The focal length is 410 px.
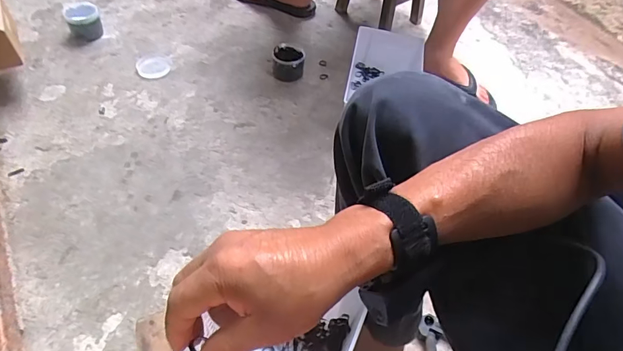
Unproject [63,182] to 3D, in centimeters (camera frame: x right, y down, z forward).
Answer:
(-50.8, 1.4, 84.2)

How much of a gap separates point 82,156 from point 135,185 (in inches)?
5.83

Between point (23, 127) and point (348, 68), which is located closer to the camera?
point (23, 127)

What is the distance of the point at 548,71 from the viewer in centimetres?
128.3

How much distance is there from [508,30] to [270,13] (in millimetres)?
822

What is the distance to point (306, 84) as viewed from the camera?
107.9 centimetres

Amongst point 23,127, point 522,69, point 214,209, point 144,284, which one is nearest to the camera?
point 144,284

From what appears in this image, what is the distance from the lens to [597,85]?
1264 millimetres

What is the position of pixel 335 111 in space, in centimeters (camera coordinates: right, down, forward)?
(5.9, -15.5, 100.3)

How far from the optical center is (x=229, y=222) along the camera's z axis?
31.81 inches

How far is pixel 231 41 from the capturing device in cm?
115.5

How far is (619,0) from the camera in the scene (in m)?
2.132

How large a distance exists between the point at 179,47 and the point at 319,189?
1.950 ft

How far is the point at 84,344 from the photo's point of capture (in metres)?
0.658

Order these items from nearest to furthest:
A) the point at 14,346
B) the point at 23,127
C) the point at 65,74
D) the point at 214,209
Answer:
the point at 14,346
the point at 214,209
the point at 23,127
the point at 65,74

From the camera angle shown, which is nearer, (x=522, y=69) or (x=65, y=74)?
(x=65, y=74)

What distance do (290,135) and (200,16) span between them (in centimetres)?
53.7

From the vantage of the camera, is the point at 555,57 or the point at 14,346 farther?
the point at 555,57

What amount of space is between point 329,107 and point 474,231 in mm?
737

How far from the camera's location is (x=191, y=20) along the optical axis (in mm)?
1204

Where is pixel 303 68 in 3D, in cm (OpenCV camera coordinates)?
(-2.2, -28.5, 109.1)

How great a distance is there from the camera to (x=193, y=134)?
0.938 metres

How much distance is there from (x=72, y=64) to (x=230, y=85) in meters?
0.413
